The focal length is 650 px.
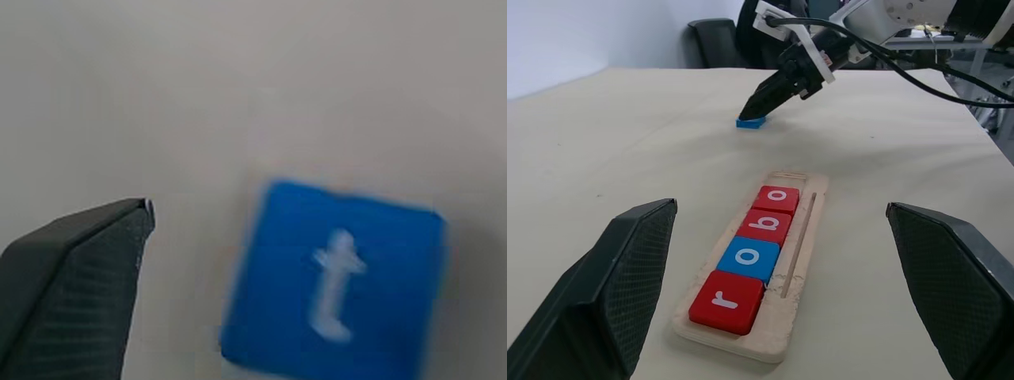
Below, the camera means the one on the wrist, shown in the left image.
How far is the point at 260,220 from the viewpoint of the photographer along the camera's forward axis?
0.361 ft

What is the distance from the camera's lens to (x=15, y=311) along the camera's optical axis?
0.223 ft

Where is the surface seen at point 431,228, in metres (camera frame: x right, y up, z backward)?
(0.029, -0.006, -0.103)

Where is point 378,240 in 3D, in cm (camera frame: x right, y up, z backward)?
(2.0, -0.8, -10.4)

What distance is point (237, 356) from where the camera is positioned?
0.333 ft

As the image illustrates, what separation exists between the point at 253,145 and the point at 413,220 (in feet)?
0.115

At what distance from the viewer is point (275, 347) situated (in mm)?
100

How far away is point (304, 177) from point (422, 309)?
0.034 meters

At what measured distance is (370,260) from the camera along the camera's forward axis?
0.102m

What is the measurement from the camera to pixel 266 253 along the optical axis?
0.350 feet

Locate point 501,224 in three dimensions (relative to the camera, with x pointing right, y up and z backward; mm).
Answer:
(43, -6, -109)

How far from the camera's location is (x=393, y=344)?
0.318 feet

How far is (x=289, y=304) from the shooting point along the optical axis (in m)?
0.102

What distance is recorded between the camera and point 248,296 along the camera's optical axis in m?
0.104
